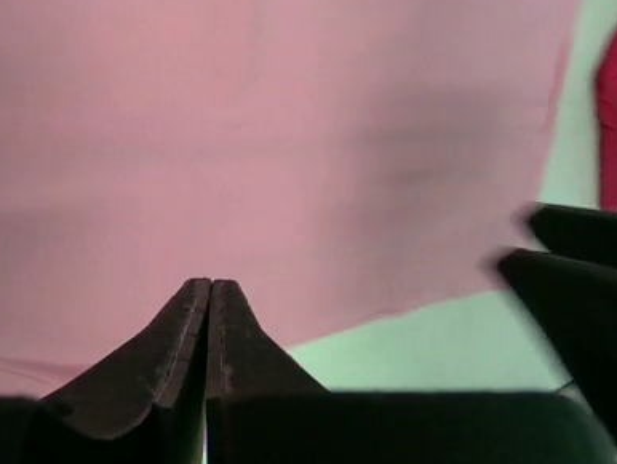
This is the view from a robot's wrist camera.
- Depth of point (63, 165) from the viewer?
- 22.2 cm
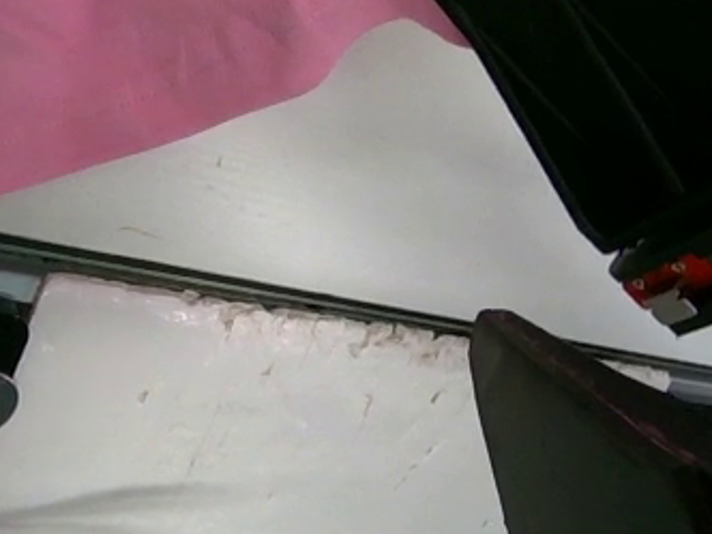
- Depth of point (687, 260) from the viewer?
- 16.6 cm
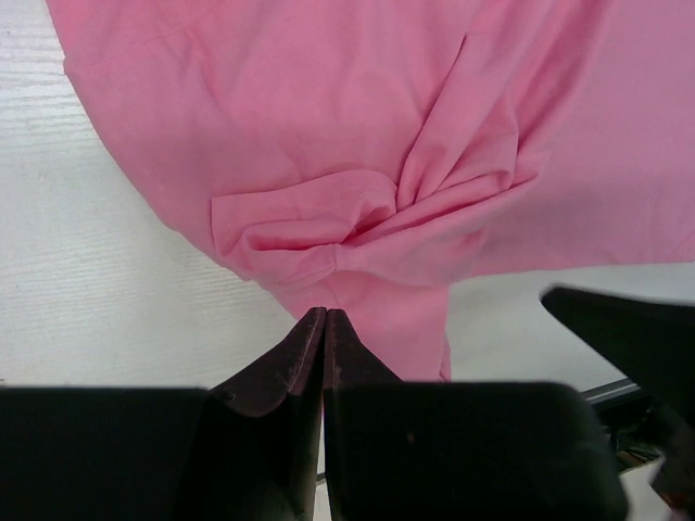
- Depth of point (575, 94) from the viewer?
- 31.6 cm
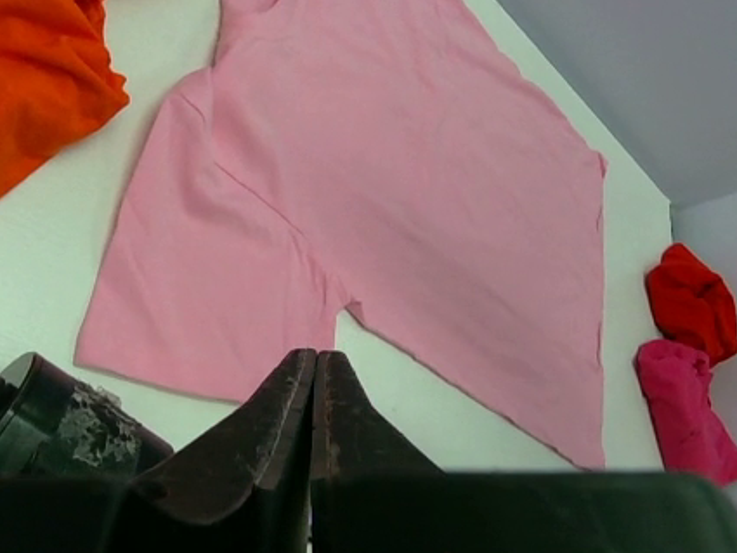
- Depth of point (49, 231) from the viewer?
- 38.3 cm
